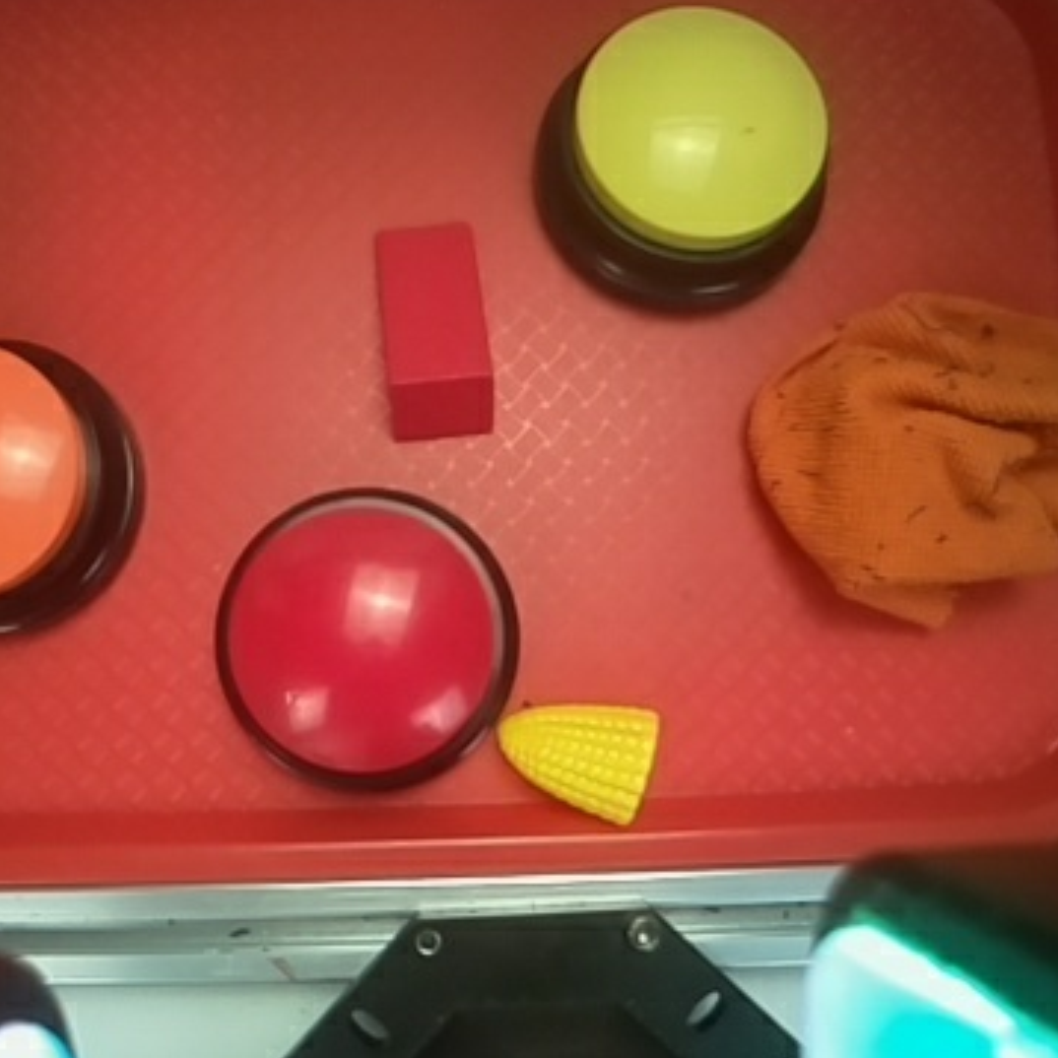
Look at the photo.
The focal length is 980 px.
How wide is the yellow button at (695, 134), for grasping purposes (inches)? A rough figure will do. approx. 3 in
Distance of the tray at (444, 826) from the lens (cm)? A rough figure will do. approx. 28 cm
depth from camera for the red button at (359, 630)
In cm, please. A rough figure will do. approx. 25 cm
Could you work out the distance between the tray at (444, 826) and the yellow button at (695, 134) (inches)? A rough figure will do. approx. 8 in
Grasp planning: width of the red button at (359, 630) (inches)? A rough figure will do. approx. 3 in
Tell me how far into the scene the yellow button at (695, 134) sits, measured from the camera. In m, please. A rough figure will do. approx. 0.26 m
